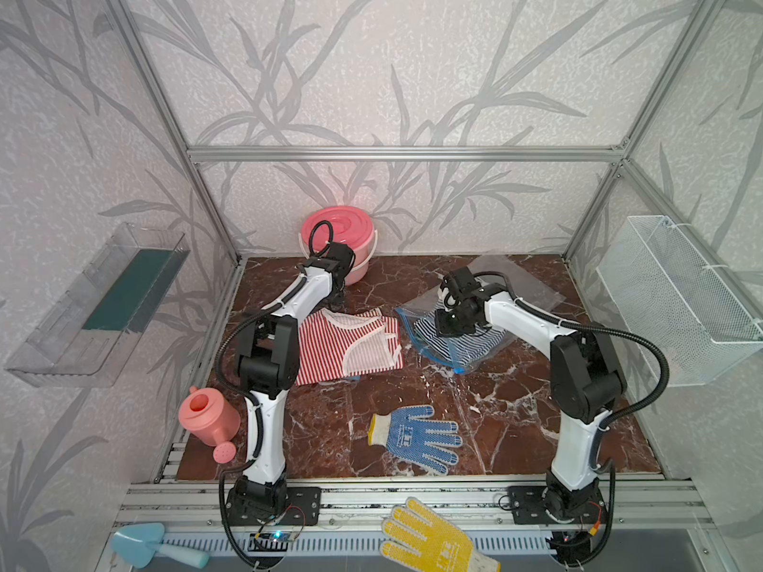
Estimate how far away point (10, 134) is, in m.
0.533
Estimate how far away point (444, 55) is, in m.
0.799
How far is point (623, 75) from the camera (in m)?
0.833
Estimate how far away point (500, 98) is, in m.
0.874
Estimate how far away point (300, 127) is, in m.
0.922
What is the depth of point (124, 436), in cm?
76.6
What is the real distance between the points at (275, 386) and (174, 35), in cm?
78.7
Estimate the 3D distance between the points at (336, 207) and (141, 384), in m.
0.698
